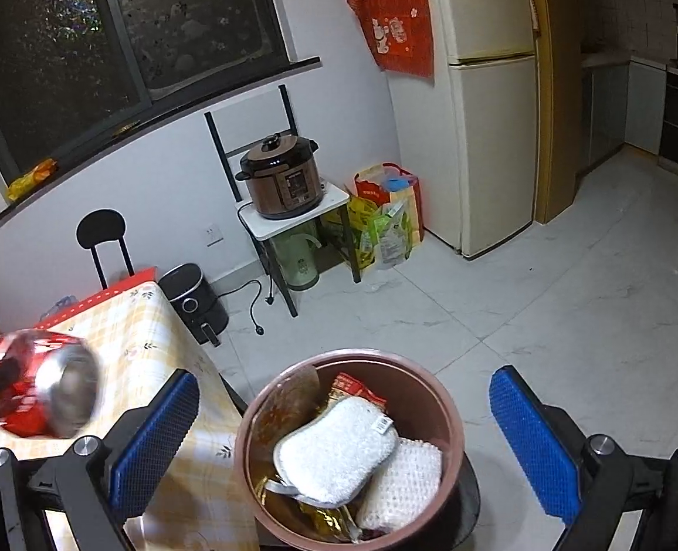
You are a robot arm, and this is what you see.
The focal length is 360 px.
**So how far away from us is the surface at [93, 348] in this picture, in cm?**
52.1 centimeters

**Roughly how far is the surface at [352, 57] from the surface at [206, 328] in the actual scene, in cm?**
136.5 centimeters

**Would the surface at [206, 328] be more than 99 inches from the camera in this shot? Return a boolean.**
false

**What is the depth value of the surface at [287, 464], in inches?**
12.3 inches

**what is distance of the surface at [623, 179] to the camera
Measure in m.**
1.771 meters

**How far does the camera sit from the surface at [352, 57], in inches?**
56.2 inches

